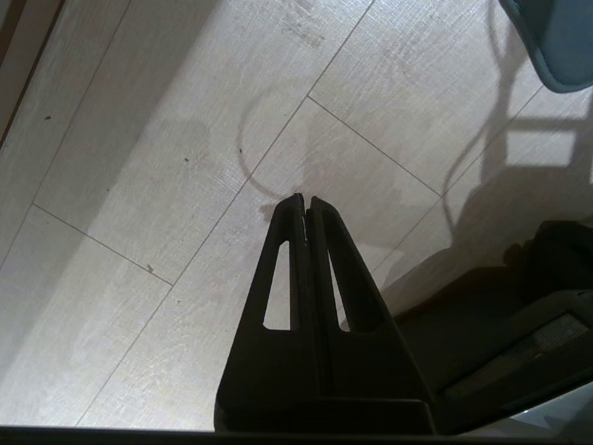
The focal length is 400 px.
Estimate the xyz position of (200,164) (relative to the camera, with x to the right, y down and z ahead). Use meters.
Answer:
(-0.106, -0.064, 0.436)

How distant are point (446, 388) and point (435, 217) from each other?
0.665ft

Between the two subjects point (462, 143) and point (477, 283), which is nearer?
point (462, 143)

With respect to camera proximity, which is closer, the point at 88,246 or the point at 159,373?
the point at 88,246

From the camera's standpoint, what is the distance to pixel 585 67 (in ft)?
1.341

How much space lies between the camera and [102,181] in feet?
1.434

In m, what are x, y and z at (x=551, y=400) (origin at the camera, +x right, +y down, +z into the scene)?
(0.163, 0.114, 0.266)

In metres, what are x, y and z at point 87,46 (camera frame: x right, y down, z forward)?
(-0.207, -0.175, 0.384)

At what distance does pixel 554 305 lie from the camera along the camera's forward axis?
1.037ft

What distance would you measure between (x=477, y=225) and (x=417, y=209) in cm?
7.4

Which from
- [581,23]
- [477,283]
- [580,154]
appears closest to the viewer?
[581,23]

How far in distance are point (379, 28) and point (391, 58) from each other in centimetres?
3.1

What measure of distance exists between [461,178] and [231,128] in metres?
0.258

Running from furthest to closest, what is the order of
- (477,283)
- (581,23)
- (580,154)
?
1. (477,283)
2. (580,154)
3. (581,23)

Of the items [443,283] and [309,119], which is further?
[443,283]

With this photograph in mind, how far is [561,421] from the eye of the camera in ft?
0.890

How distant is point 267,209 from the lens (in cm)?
46.1

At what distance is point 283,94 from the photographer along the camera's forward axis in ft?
1.359

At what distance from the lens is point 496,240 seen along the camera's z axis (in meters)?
0.488

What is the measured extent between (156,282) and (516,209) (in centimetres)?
43.3

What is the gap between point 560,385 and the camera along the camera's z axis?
0.265 m

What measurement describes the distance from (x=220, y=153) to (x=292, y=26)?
145 mm

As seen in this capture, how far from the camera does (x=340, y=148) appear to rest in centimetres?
43.8
